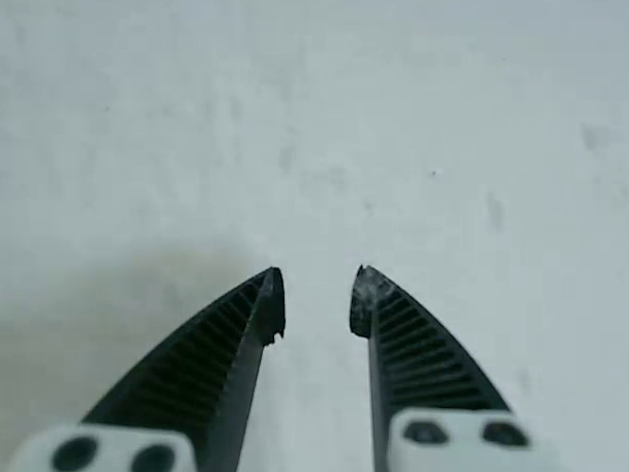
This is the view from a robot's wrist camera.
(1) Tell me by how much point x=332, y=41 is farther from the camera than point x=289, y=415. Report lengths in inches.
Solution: 1 inch
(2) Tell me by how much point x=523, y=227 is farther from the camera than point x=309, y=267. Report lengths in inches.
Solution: 1 inch
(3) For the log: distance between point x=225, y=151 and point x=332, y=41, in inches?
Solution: 3 inches
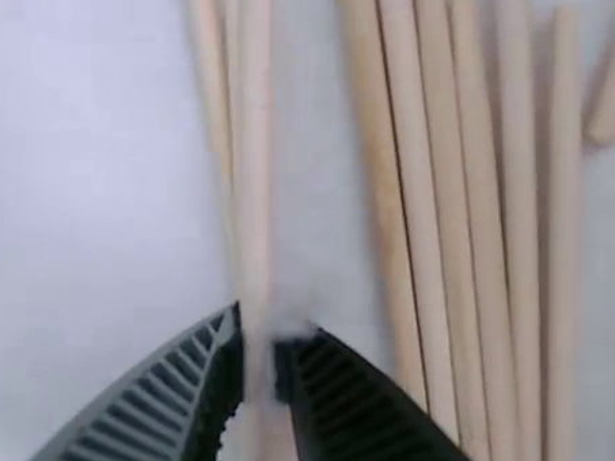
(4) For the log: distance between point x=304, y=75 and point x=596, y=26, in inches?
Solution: 2 inches
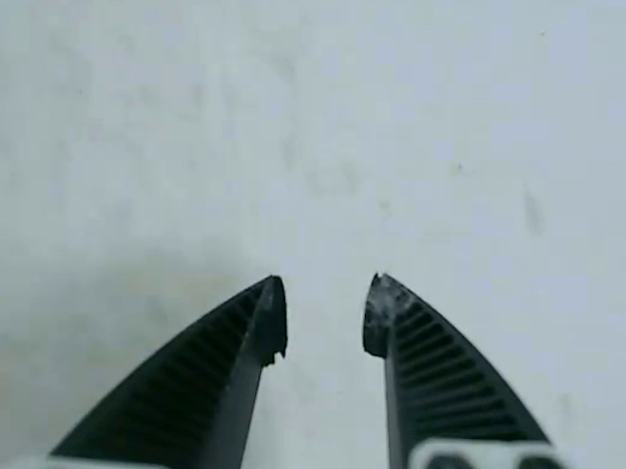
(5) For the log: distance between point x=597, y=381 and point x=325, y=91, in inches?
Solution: 6 inches
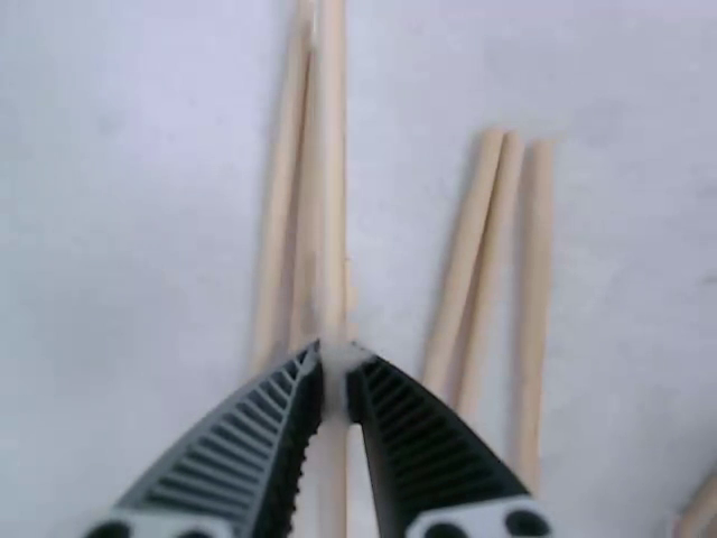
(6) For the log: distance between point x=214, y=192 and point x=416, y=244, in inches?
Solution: 2 inches
